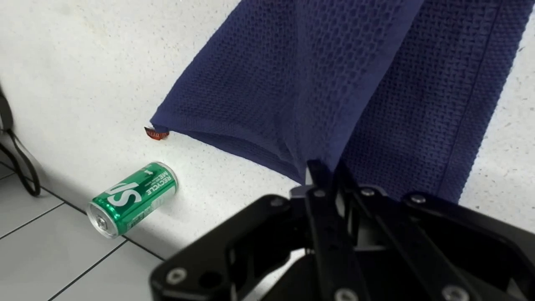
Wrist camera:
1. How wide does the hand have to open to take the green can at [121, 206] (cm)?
About 5.5 centimeters.
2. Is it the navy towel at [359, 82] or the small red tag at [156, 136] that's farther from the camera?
The small red tag.
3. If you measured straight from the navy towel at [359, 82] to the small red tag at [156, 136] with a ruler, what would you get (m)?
About 0.326 meters.
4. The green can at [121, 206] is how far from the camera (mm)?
About 368 millimeters.
